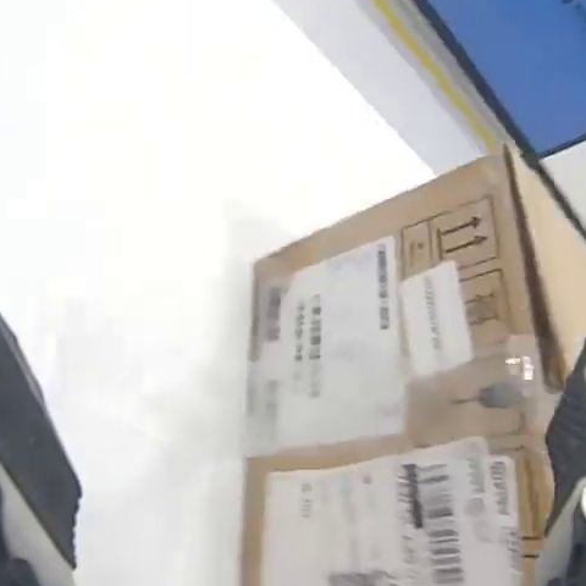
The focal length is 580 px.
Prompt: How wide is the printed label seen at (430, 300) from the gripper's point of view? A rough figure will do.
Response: 3 centimetres

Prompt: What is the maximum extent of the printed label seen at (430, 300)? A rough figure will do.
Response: 5 centimetres

